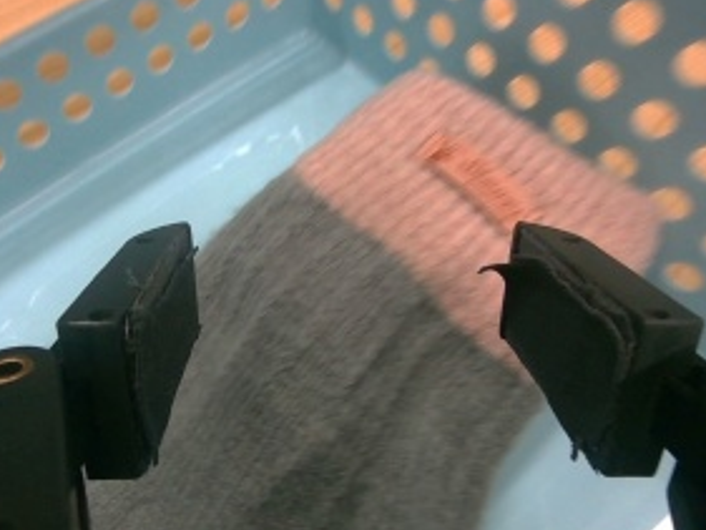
**distance from camera to the pink ribbed cloth @ [483, 174]? A rough figure will do.**
5 inches

**What depth does the camera see the grey towelling cloth @ [335, 390] at? A rough figure will do.**
5 inches

**Identify whichever of the surface at [581, 423] and the surface at [363, 194] lies farther from the camera.**
the surface at [363, 194]

**Which is at less depth: the surface at [219, 66] or the surface at [667, 347]?**
the surface at [667, 347]

**The surface at [194, 3] is how far from the camera? A rough figure will do.**
6 inches

